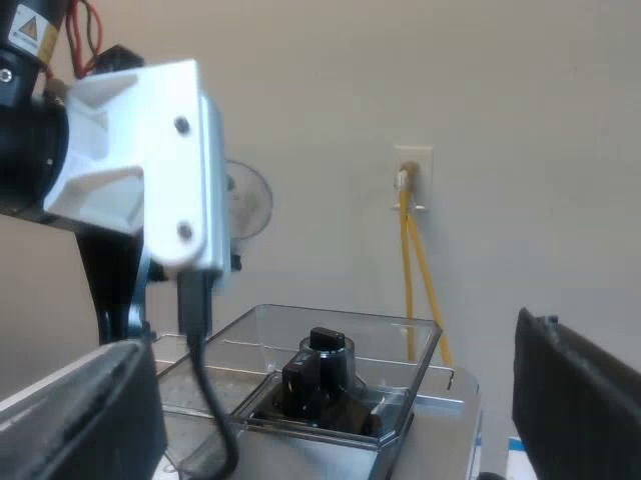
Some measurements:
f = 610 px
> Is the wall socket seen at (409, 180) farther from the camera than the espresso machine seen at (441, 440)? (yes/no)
yes
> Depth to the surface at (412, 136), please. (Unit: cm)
~106.0 centimeters
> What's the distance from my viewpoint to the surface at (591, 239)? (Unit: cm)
~100.5 centimeters
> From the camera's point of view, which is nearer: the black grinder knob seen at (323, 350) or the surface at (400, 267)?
the black grinder knob seen at (323, 350)
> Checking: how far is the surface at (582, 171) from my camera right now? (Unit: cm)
~98.7 centimeters
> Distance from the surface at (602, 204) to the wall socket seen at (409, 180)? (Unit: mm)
~312 millimeters
